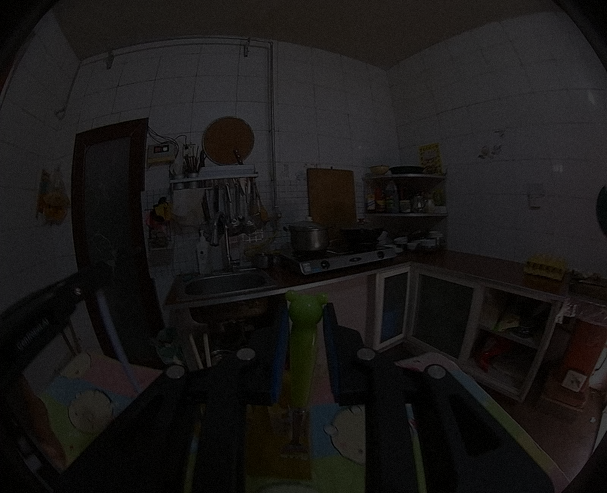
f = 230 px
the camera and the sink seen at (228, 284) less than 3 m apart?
Yep
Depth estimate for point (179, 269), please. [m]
1.44 m
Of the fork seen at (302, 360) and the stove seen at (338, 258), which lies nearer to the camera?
The fork
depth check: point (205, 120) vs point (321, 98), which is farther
Point (321, 98)
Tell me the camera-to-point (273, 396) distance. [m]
0.07 m
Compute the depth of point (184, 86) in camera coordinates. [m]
1.25 m
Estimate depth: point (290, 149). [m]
1.66 m
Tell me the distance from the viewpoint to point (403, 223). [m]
2.11 m
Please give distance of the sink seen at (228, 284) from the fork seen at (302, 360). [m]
1.19 m
